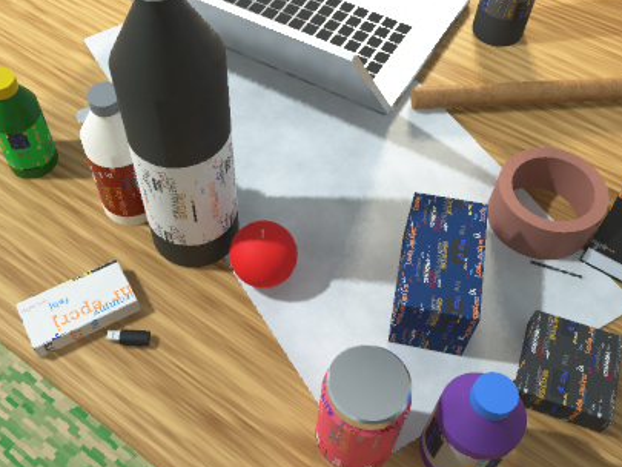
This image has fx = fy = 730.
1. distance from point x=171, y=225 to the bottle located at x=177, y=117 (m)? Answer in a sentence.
My estimate is 0.144 m.
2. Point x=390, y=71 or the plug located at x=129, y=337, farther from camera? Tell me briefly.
Point x=390, y=71, I'd say.
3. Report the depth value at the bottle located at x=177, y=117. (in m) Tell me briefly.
Looks like 0.531 m.
